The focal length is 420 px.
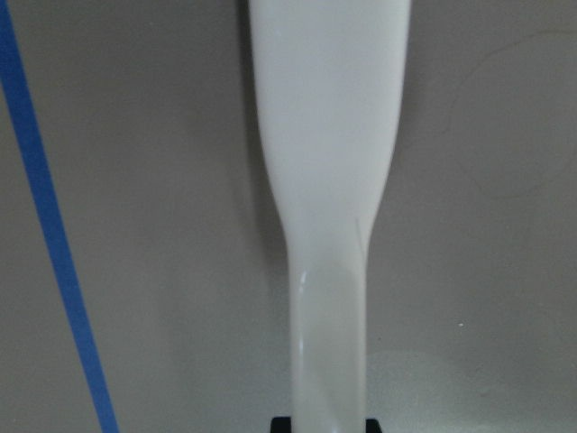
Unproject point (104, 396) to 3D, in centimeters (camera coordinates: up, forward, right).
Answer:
(-10.2, 23.4, -10.4)

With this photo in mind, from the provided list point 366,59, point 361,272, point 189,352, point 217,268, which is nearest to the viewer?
point 366,59

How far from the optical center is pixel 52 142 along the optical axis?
0.559ft

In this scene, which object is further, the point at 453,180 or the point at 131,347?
the point at 131,347

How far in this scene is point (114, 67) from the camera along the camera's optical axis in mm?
159

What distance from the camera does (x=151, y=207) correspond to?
0.185 meters

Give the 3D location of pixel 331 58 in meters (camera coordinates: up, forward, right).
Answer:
(0.055, 0.147, 0.015)

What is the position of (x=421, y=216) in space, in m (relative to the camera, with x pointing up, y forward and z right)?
(-0.001, 0.193, 0.061)

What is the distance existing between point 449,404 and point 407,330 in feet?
0.219

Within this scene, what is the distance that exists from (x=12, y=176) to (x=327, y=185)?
0.436ft

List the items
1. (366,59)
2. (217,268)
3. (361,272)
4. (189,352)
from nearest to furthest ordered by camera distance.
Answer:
(366,59) → (361,272) → (217,268) → (189,352)

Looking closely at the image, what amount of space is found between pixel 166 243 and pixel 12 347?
0.349 feet

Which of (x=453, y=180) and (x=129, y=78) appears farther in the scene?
(x=453, y=180)

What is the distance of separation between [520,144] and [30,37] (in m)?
0.200

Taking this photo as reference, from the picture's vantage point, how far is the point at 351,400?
0.165 metres

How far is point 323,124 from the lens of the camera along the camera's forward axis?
0.153 metres

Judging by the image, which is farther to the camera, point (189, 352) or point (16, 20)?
point (189, 352)

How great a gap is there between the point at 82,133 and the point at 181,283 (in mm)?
81

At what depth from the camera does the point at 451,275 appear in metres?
0.208

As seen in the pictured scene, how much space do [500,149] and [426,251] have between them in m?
0.056

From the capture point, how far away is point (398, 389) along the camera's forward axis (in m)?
0.241

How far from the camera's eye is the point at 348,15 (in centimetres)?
14.3

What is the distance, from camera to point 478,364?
0.773 ft
